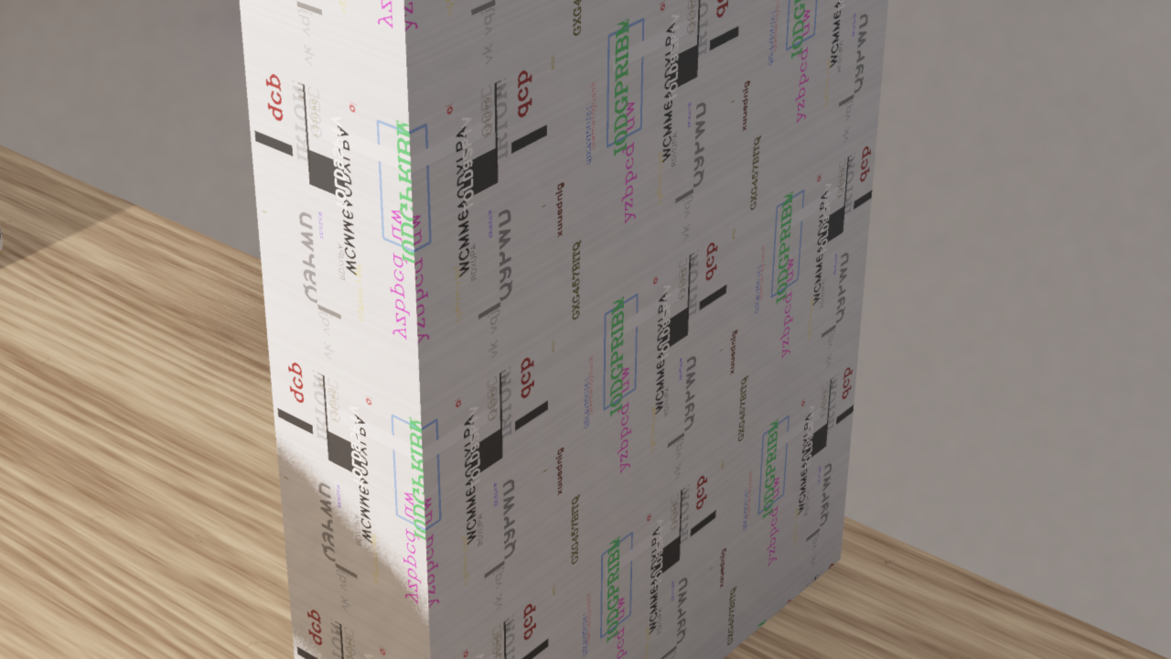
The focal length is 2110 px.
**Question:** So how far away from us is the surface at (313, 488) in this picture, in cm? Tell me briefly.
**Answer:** Roughly 55.9 cm.

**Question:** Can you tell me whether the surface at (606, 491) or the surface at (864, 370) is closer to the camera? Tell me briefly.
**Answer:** Should be the surface at (606, 491).

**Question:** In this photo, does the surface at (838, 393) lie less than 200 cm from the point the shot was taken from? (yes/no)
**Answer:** Yes

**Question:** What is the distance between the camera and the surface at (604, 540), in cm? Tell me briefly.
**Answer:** Approximately 60.6 cm.

